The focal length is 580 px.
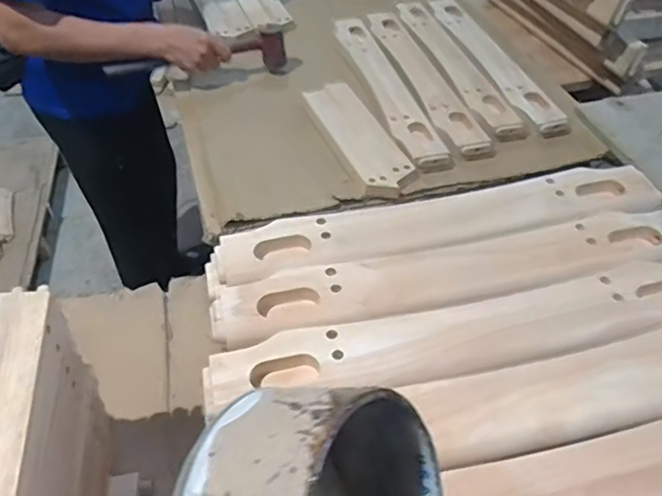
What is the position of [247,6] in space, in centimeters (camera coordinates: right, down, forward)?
(-19.2, -55.6, 134.7)

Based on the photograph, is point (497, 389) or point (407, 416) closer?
point (407, 416)

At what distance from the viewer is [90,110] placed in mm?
1171

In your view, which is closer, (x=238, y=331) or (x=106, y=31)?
(x=238, y=331)

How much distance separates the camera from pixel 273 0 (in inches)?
54.14

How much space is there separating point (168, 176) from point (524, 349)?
4.105 feet

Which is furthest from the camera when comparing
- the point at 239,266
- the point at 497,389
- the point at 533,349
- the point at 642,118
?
the point at 642,118

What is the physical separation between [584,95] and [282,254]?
2.944ft

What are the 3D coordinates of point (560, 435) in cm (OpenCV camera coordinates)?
(17.8, 14.5, 44.9)

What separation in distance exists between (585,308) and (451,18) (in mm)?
908

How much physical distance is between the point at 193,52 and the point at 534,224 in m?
0.713

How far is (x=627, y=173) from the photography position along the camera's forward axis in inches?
26.31

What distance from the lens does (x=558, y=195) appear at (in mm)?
650

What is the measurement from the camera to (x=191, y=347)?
2.681 ft

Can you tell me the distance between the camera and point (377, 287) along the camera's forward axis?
1.859 ft

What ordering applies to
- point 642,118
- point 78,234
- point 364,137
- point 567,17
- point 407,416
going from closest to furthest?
point 407,416
point 642,118
point 364,137
point 567,17
point 78,234

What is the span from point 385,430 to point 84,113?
114.2cm

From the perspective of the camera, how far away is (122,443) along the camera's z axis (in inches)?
28.05

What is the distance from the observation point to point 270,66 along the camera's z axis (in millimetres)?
1137

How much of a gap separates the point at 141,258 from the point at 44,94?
0.421 meters

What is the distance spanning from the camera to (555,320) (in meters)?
0.530

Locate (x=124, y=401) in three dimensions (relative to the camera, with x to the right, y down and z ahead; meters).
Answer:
(-0.266, 0.198, 0.756)

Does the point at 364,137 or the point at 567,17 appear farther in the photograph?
the point at 567,17
